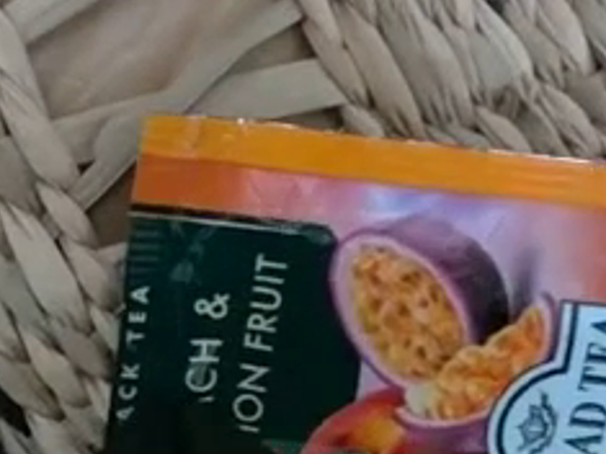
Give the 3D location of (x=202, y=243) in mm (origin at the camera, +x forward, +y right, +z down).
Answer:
(99, -12, 2)

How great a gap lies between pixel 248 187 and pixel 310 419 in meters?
0.029

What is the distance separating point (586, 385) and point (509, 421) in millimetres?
10

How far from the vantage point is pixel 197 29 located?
0.340 ft

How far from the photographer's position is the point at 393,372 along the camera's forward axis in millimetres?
106

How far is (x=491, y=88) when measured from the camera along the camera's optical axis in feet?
0.384

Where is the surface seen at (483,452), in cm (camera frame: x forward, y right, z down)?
(10.9, 2.2, 2.8)

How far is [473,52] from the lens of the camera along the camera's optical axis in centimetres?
11.6

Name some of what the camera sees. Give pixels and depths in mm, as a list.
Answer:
- orange tea sachet (444, 370): 107 mm

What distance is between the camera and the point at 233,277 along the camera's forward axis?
0.100m

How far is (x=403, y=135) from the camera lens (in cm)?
11.4

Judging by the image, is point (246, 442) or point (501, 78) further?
point (501, 78)

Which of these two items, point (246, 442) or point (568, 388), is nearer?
point (246, 442)

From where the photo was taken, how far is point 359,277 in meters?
0.103

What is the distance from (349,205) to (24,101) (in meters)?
0.040

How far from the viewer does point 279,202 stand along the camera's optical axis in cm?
10.0
